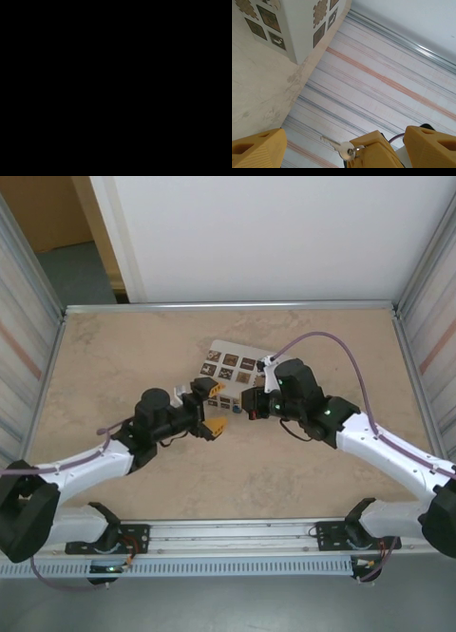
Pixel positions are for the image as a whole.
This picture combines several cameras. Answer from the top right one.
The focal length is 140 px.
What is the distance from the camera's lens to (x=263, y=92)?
33.5cm

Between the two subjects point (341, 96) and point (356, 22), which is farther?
point (356, 22)

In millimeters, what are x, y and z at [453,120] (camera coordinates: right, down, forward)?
(607, 207, 739)

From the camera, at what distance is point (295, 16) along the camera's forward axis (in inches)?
5.86

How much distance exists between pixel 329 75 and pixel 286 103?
0.276m

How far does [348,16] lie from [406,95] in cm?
54.5

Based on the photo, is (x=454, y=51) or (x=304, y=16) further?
(x=454, y=51)

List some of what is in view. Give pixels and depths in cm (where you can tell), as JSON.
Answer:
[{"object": "walls", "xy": [379, 87], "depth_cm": 73.8}, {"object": "key", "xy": [336, 145]}]

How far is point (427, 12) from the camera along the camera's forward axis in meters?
0.615

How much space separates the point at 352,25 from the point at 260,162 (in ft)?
2.620

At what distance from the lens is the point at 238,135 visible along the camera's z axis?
0.324 m

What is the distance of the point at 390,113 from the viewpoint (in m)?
0.727

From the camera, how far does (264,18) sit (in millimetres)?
163

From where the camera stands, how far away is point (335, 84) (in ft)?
2.381

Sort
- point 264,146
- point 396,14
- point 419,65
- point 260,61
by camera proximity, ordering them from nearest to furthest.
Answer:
1. point 264,146
2. point 260,61
3. point 396,14
4. point 419,65

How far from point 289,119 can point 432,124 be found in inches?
29.92

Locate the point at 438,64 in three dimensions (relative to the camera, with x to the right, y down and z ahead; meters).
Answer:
(0.545, -0.104, 0.770)

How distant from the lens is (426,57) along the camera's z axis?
2.533ft
